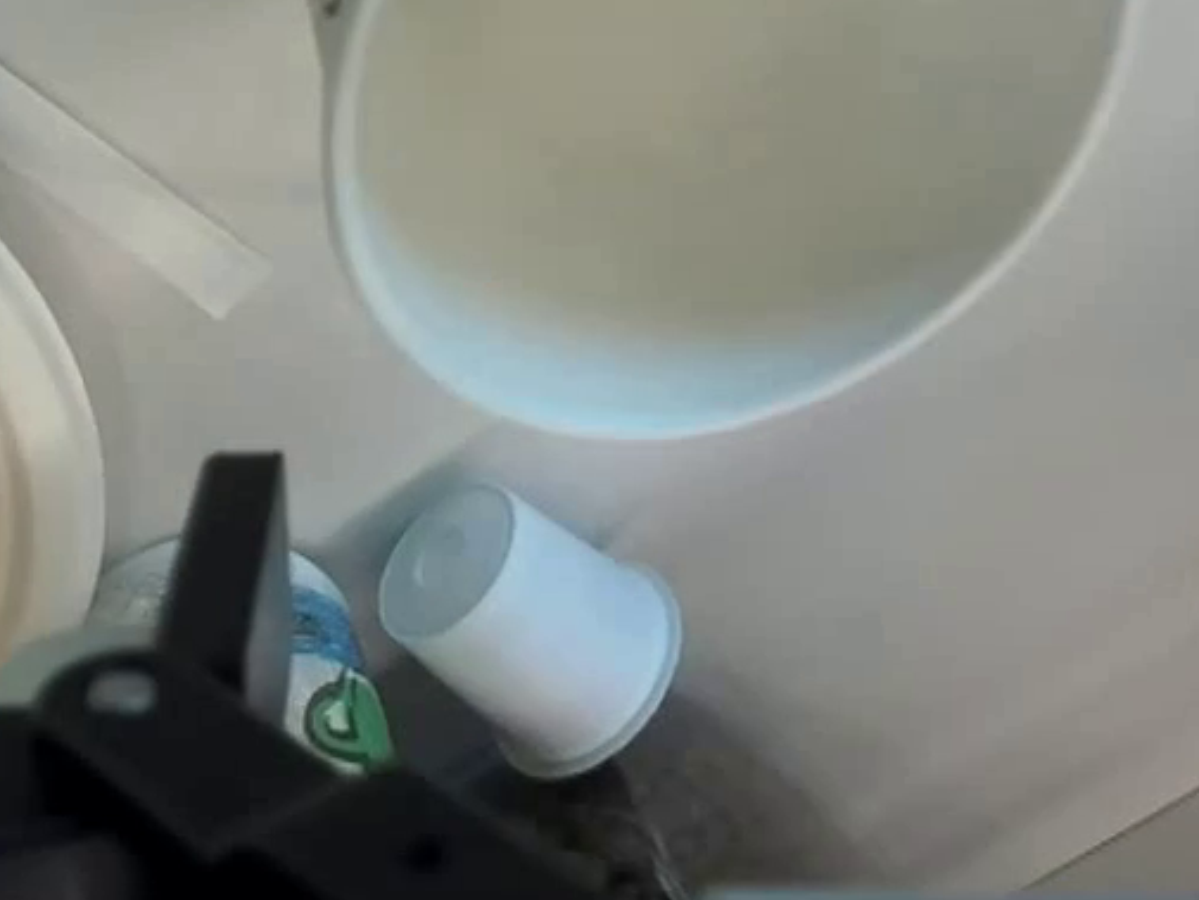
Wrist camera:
How wide is the small plain white cup @ (535, 618) where the fingers would close on it? 0.042 metres
What depth does the camera see the small plain white cup @ (535, 618) at? 0.347 metres
Need to know how long the small plain white cup @ (535, 618) is before moving on. 0.062 metres
